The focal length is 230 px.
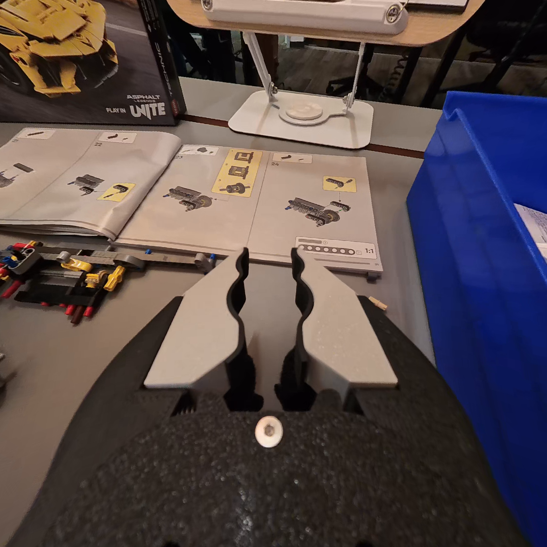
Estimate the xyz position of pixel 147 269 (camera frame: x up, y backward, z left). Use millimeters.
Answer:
(4, -218, 120)

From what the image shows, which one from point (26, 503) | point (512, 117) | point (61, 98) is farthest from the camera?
point (61, 98)

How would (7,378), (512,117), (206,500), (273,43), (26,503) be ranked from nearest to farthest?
(206,500), (26,503), (7,378), (512,117), (273,43)

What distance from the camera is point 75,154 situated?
0.315 m

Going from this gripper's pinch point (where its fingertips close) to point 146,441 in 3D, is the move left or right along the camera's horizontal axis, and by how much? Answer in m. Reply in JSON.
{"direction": "left", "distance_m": 0.026}

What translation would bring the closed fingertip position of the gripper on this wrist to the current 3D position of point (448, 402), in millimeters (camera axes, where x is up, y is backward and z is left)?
(-48, 94, -46)

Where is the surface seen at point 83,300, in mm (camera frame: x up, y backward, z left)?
(-23, -191, 158)

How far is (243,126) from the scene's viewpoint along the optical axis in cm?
36.8

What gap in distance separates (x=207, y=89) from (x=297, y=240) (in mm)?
427

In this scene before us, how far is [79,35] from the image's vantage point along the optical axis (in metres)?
0.288

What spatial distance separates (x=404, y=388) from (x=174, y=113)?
0.456 metres

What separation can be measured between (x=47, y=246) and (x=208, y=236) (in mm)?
163

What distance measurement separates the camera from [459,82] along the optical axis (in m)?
1.998

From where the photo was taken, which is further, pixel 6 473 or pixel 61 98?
pixel 61 98

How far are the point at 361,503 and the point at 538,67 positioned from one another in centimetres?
388.4

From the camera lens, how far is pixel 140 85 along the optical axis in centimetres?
32.8

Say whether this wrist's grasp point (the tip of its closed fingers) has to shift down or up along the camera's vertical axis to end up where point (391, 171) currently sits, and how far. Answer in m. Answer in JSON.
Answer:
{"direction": "up", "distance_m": 0.121}

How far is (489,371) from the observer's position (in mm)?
120

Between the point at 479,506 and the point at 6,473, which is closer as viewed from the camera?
the point at 479,506

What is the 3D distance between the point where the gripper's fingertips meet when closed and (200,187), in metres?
0.177

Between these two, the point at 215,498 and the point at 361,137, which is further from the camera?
the point at 361,137

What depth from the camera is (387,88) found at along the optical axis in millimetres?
1330

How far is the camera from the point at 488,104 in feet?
0.640

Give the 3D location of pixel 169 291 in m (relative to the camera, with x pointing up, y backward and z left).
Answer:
(-0.016, -0.205, 0.093)

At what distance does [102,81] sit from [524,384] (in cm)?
52.6

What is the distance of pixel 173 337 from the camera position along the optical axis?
2.99 inches

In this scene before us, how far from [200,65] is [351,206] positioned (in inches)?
81.90
